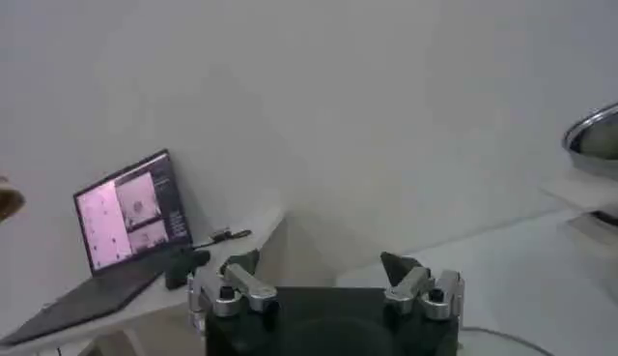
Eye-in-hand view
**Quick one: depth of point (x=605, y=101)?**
58.6 centimetres

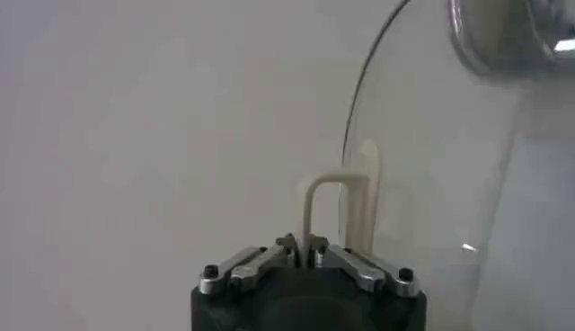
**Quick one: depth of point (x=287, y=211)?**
56.8 centimetres

